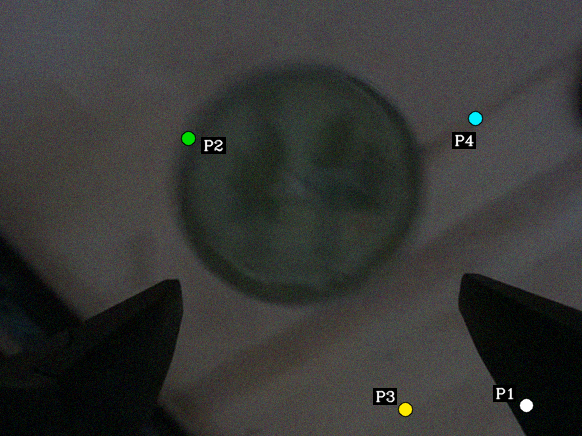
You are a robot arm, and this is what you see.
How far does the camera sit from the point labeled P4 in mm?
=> About 202 mm.
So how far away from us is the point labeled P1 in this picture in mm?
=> About 83 mm.
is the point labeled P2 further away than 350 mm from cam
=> No.
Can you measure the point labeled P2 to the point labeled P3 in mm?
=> About 218 mm.
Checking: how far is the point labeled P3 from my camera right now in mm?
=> About 257 mm.
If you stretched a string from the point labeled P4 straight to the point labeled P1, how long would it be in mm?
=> About 156 mm.
